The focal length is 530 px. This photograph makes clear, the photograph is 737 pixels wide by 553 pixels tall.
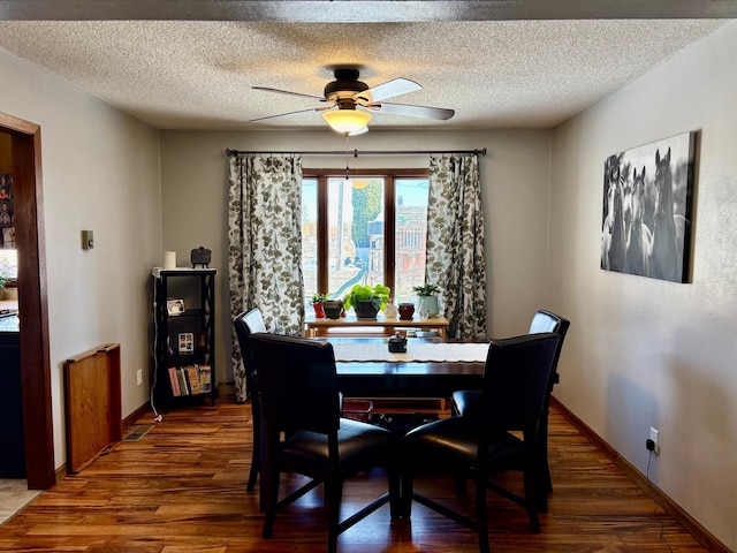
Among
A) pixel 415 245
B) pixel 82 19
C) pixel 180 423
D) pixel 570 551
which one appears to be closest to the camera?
pixel 82 19

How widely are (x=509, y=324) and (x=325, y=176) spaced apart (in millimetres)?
2107

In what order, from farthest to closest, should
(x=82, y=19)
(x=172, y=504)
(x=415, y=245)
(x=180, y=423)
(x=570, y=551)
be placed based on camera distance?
(x=415, y=245), (x=180, y=423), (x=172, y=504), (x=570, y=551), (x=82, y=19)

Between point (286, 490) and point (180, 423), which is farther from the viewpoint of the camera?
point (180, 423)

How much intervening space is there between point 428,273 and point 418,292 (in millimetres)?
236

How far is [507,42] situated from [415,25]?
0.49 meters

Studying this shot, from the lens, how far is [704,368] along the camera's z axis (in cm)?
238

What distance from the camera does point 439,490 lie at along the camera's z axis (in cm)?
291

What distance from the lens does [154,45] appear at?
250 centimetres

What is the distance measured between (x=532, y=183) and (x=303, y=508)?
129 inches

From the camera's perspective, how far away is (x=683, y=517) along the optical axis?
2.53 meters

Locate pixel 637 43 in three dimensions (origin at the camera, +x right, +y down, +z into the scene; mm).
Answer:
(1264, -1097, 2471)

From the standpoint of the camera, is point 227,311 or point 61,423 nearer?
point 61,423

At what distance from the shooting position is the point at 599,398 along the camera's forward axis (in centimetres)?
352

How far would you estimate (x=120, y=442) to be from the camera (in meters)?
3.61

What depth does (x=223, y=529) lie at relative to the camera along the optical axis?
2.54 metres

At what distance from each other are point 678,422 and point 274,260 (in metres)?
3.19

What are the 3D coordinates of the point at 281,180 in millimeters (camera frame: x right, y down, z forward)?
(-751, -831, 4539)

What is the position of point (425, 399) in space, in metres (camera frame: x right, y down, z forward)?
(0.45, 0.96, 4.12)

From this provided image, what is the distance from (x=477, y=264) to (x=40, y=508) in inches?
136

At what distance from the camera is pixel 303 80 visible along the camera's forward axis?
10.2 ft

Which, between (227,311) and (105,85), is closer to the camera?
(105,85)

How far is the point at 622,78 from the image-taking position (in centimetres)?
304
